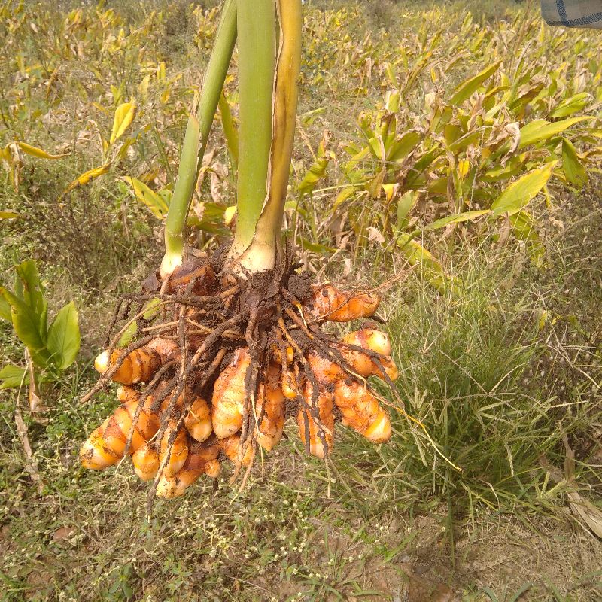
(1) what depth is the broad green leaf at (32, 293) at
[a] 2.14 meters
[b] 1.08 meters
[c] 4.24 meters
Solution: b
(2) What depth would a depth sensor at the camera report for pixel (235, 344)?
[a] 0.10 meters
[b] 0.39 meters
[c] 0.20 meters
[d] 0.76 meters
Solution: d
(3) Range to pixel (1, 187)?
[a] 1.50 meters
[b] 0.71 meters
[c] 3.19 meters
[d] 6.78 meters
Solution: a
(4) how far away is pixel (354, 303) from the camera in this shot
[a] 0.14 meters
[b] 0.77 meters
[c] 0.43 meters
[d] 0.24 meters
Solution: b
